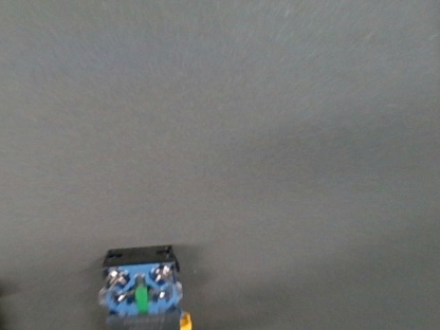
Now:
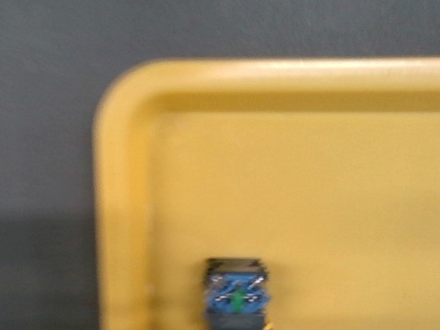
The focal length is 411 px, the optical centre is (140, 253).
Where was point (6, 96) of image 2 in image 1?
out of view
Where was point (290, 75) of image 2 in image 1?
out of view
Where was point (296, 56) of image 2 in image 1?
out of view
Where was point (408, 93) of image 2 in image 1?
out of view
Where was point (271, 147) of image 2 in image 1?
out of view
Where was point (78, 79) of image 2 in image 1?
out of view
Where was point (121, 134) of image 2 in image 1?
out of view
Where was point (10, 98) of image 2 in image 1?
out of view
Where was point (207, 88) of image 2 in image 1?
out of view
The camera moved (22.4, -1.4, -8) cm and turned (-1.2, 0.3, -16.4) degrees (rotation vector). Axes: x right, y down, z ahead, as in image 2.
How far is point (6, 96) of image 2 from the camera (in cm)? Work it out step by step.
Same point in image 1: out of view, so can't triangulate
Depth ≈ 23.9 cm
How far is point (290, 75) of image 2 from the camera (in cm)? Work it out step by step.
Same point in image 1: out of view, so can't triangulate
Depth ≈ 19.6 cm
